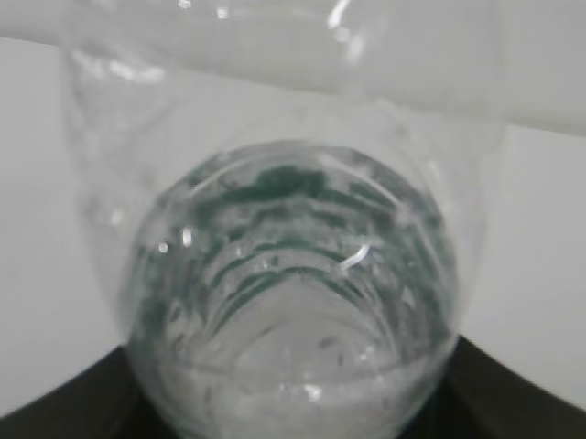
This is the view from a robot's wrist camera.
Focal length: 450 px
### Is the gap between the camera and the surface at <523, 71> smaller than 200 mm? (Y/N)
N.

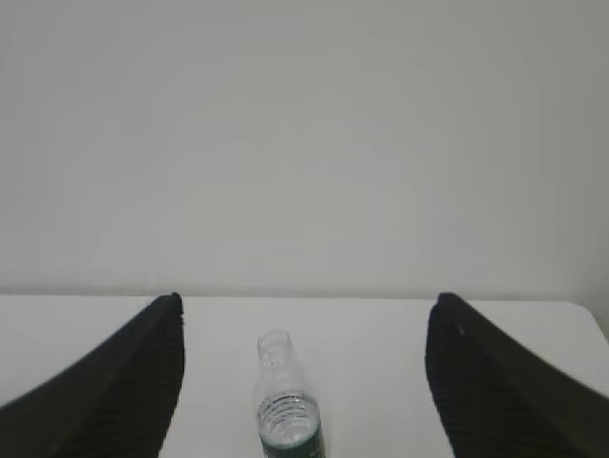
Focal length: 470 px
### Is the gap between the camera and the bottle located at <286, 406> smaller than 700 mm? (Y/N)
Y.

